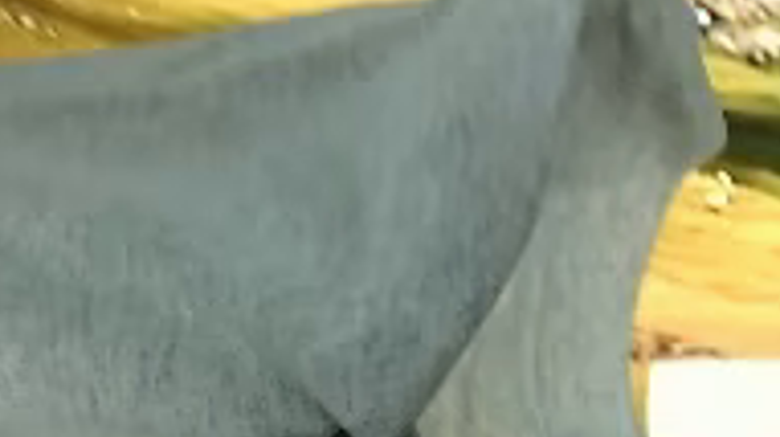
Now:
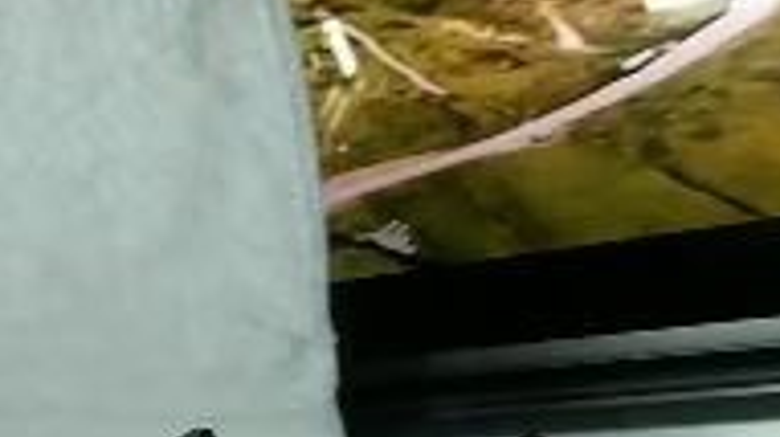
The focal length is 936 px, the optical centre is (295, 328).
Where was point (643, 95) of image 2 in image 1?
out of view
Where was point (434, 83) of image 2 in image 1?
out of view
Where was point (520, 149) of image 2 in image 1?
out of view
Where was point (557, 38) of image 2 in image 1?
out of view
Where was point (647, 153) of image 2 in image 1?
out of view
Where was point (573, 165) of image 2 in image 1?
out of view
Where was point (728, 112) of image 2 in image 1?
out of view
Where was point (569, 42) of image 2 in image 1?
out of view
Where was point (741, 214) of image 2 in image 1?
out of view
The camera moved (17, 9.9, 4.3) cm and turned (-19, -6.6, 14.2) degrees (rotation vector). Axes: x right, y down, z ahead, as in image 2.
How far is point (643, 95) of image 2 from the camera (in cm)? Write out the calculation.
In image 1: out of view, so can't triangulate
Depth: about 29.6 cm
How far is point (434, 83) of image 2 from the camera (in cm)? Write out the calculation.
In image 1: out of view, so can't triangulate
Depth: about 30.8 cm
